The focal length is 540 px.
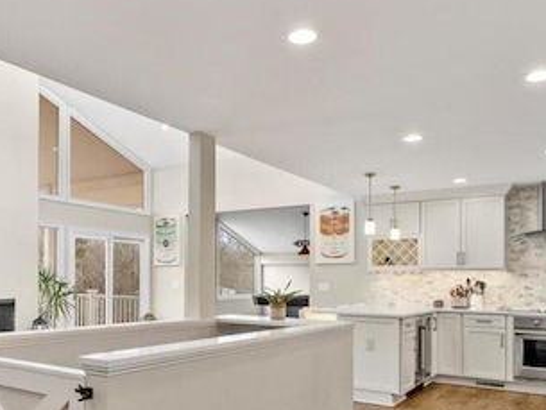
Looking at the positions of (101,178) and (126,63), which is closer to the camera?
(126,63)

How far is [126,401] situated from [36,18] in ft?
5.82

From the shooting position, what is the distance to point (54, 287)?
7.57 metres

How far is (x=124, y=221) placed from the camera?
932cm

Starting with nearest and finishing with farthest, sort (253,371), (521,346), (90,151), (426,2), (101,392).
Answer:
1. (101,392)
2. (426,2)
3. (253,371)
4. (521,346)
5. (90,151)

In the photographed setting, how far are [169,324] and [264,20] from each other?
2236mm

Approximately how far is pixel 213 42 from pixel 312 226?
217 inches

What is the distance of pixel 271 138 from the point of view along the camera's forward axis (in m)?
4.74

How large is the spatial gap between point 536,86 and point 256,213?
6252 millimetres

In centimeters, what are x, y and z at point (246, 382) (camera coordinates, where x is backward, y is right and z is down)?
(-292, -15, 99)

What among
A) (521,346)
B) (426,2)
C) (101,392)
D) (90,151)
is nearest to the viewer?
(101,392)

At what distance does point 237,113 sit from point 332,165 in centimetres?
200

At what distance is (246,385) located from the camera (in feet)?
9.56

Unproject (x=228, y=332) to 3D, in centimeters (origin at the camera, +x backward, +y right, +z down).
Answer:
(-445, -38, 108)

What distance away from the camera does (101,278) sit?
8930mm

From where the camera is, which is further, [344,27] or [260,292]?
[260,292]

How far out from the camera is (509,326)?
623 cm

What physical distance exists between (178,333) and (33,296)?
372 cm

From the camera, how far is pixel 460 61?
3197 millimetres

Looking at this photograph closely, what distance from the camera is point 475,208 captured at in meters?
7.00

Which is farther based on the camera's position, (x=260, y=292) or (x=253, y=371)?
(x=260, y=292)

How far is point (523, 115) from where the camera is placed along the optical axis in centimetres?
422

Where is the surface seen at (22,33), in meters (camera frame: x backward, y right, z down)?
(-2.64, -1.22, -0.83)
